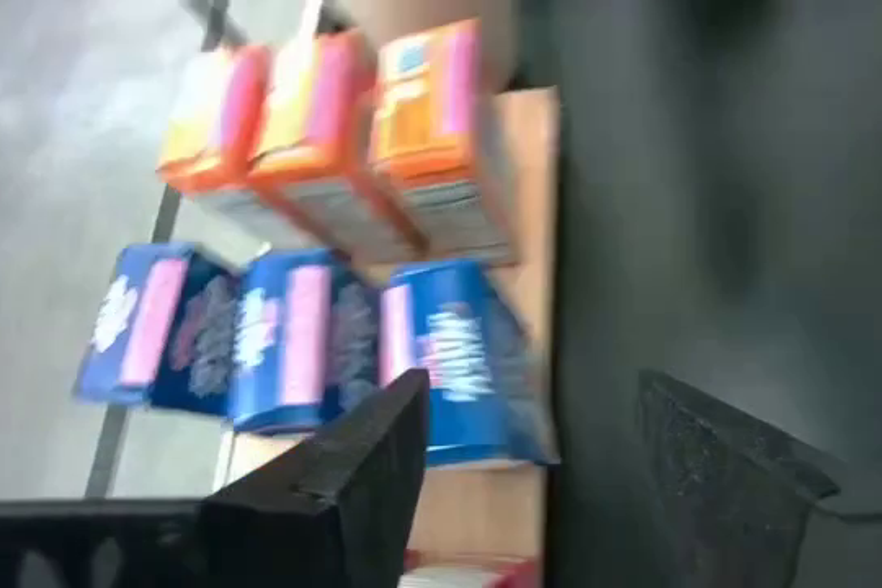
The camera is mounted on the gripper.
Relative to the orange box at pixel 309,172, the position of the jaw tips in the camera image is lower.
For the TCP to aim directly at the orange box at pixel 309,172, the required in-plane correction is 0.092 metres to the left and 0.027 metres up.
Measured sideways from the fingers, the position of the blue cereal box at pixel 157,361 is 0.148 metres to the left.
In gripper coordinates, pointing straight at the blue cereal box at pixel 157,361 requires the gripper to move down.
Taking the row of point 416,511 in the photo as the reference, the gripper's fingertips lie above it.
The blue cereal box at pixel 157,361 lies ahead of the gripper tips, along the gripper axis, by 0.100 metres.
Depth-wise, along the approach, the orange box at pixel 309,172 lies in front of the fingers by 0.150 metres.
